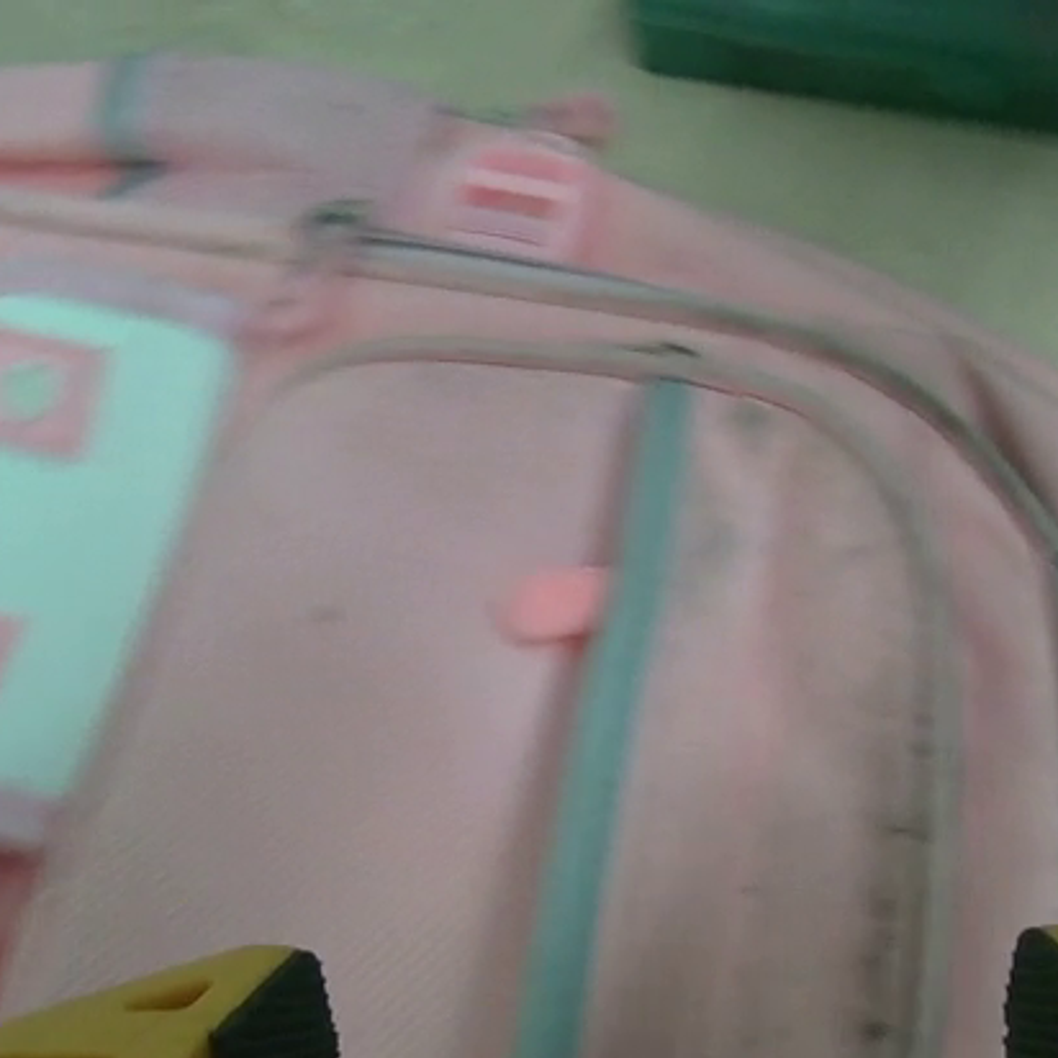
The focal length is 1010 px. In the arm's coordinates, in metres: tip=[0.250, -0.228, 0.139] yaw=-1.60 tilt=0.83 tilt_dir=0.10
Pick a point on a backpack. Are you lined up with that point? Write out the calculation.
Backpack: pixel (422, 553)
Where the gripper would land, going straight down: (708, 983)
Offset right in the picture ≈ -0.050 m
Offset up in the picture ≈ 0.073 m
Picture right, in the arm's axes = (cos(yaw), sin(yaw)) = (cos(-1.60), sin(-1.60)) = (-0.029, -1.000)
Picture up, in the arm's axes = (-sin(yaw), cos(yaw)) = (1.000, -0.029)
Move = offset right × picture right + offset up × picture up = -0.050 × (-0.029, -1.000) + 0.073 × (1.000, -0.029) = (0.074, 0.048) m
Goal = tip + move = (0.250, -0.228) + (0.074, 0.048) = (0.324, -0.180) m
Length of the move = √(0.074² + 0.048²) = 0.088 m
Lined up (within 0.02 m)? 0.088 ≥ 0.02, so no
